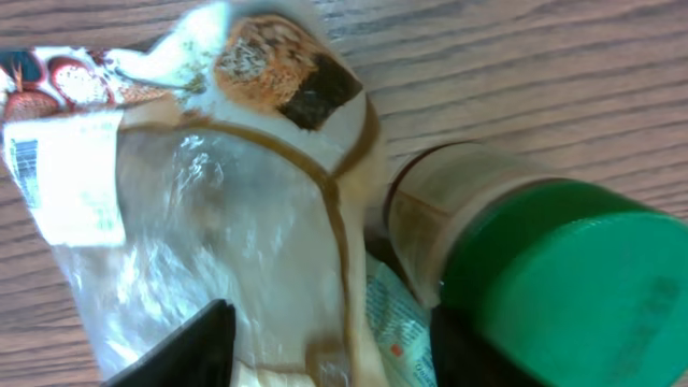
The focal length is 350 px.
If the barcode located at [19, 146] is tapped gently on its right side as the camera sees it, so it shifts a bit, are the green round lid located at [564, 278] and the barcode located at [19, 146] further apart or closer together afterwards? further apart
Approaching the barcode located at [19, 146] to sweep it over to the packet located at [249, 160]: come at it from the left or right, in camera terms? left
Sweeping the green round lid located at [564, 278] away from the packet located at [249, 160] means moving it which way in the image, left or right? right
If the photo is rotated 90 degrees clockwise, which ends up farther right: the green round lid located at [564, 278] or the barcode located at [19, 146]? the barcode
